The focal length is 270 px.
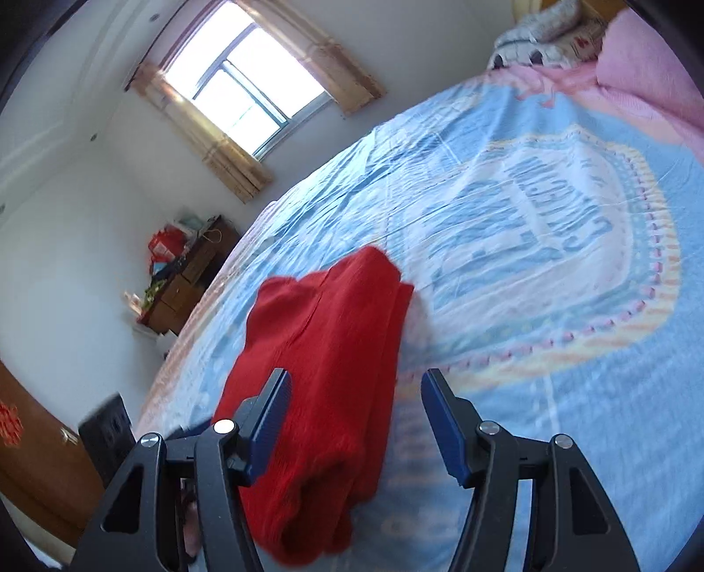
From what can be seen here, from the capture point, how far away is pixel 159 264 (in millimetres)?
1889

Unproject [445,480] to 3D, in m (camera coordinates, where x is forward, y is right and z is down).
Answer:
(0.112, 0.048, 0.094)

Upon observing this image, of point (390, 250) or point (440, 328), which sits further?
point (390, 250)

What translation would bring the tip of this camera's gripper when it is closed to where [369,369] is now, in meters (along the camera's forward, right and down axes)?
(0.029, 0.008, 0.004)

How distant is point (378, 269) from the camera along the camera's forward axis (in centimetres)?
20.3

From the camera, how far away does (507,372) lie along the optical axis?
0.429 ft

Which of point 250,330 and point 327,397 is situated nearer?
point 327,397

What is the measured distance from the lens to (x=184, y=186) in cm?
205.1

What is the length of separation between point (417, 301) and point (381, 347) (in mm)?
65

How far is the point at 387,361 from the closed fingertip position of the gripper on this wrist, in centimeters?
5.5

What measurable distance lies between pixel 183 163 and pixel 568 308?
276.1 cm

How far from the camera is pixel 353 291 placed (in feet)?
0.61

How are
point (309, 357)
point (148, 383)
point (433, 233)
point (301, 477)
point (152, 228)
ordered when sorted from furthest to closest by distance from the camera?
1. point (152, 228)
2. point (148, 383)
3. point (433, 233)
4. point (309, 357)
5. point (301, 477)

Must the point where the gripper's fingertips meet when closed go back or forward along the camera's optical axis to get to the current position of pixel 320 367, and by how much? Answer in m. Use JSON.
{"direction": "forward", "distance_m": 0.026}

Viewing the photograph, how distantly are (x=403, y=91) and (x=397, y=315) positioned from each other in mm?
1879

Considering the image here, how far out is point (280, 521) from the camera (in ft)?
0.32

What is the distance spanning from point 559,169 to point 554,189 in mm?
36

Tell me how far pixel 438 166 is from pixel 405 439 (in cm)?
36.2

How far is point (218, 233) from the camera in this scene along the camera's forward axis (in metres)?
2.18

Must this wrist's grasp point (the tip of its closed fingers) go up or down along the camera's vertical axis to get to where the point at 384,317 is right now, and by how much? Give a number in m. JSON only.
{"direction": "up", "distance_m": 0.025}

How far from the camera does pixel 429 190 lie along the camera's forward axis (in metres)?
0.32

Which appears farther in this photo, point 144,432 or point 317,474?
point 144,432

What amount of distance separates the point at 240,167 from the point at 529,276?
2263 millimetres

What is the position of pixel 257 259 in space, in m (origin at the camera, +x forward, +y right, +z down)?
(0.687, -0.262, -0.113)

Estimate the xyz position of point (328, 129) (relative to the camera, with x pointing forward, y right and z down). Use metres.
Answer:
(1.692, -0.196, -1.270)

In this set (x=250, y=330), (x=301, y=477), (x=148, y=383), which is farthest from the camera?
(x=148, y=383)

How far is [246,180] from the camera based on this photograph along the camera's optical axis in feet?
6.34
